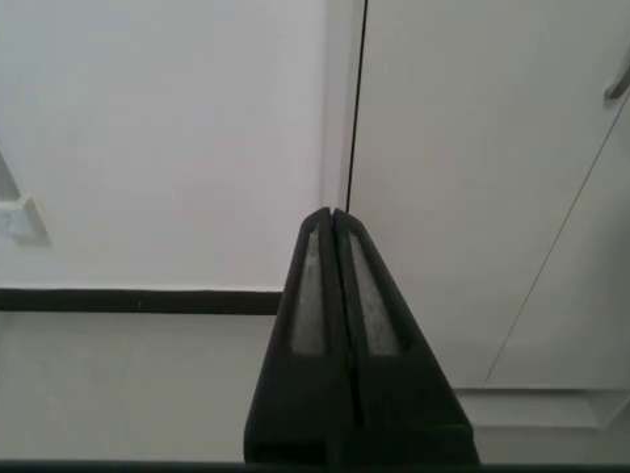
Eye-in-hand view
Prompt: Figure out whether pixel [578, 404] or pixel [534, 381] is nearer the camera.
Response: pixel [534, 381]

Prompt: Measure how far pixel [578, 404] and pixel [502, 159] are from each other. A rough figure will do.
Response: approx. 576 mm

Prompt: how far away is pixel [502, 159] from the camera in this shot
A rough figure will do.
Response: approx. 387 mm

Prompt: Distance of pixel [490, 132] from the lens? A rough figure will do.
Response: approx. 369 mm

Prompt: Please report the distance between the lens and pixel [604, 78]. A rough figure will do.
Response: approx. 348 mm

Prompt: Depth of pixel [589, 149] from the viewer? A rough figure will do.
Response: approx. 387 mm

Prompt: Range to pixel [154, 226]? A rough figure will do.
Response: approx. 717 mm

Prompt: How far apart are pixel [534, 381] and pixel [589, 149] in real space, point to point? A rough figure will do.
Response: approx. 384 mm

